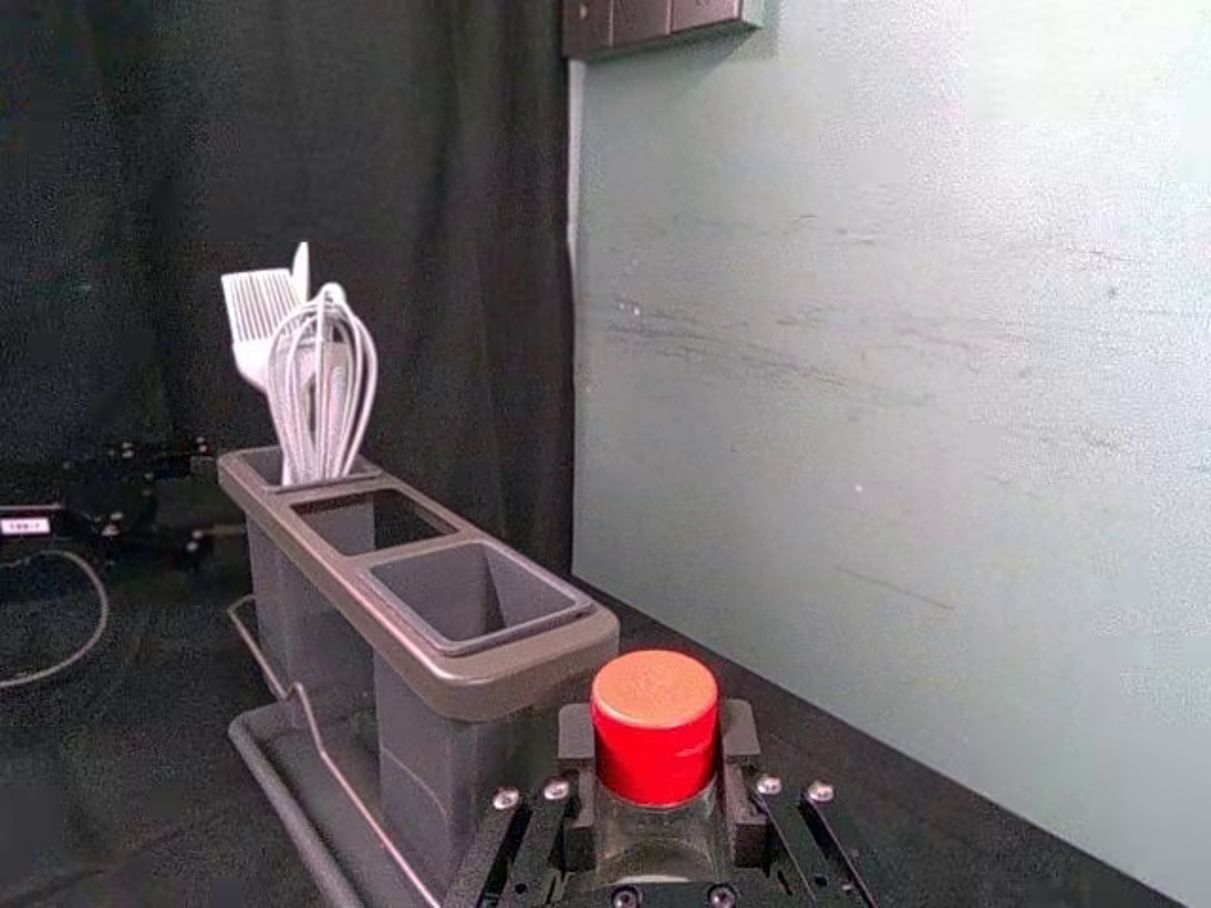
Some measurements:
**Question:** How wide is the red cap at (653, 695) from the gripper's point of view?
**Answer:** Approximately 23 mm

